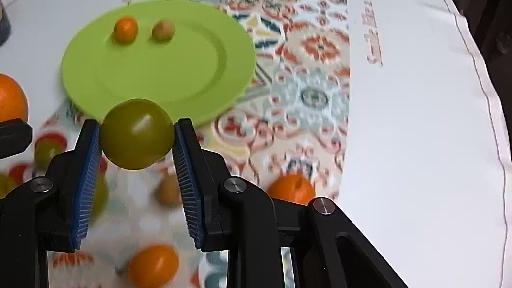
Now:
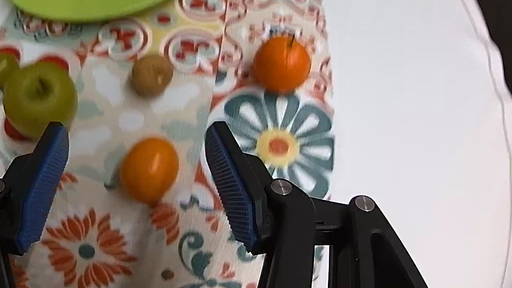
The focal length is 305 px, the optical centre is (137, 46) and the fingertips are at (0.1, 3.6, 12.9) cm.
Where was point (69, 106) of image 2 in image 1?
[101, 200]
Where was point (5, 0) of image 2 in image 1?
[62, 88]
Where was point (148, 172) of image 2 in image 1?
[152, 268]
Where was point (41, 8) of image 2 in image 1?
[92, 106]
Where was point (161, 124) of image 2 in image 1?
[173, 232]
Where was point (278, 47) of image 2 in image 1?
[288, 186]
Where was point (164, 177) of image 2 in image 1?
[164, 275]
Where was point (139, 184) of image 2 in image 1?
[143, 276]
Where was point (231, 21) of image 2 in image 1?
[257, 149]
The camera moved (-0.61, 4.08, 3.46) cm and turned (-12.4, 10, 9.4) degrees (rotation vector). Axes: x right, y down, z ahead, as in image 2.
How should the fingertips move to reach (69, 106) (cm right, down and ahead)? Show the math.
Same point in image 1: (101, 200)
Lens distortion: too large to triangulate
Estimated depth ≈ 17.8 cm
Right of the camera ≈ -4.1 cm
Down from the camera ≈ 3.6 cm
From the fingertips = (right, down, depth) - fingertips = (-4.1, 3.6, 17.8) - (0.1, 3.6, 12.9) = (-4.2, 0.0, 4.9) cm
Between the fingers? no
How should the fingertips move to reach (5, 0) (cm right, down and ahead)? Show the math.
Same point in image 1: (62, 88)
Lens distortion: too large to triangulate
Estimated depth ≈ 29.3 cm
Right of the camera ≈ -13.7 cm
Down from the camera ≈ -4.8 cm
From the fingertips = (right, down, depth) - fingertips = (-13.7, -4.8, 29.3) - (0.1, 3.6, 12.9) = (-13.8, -8.4, 16.4) cm
Between the fingers? no
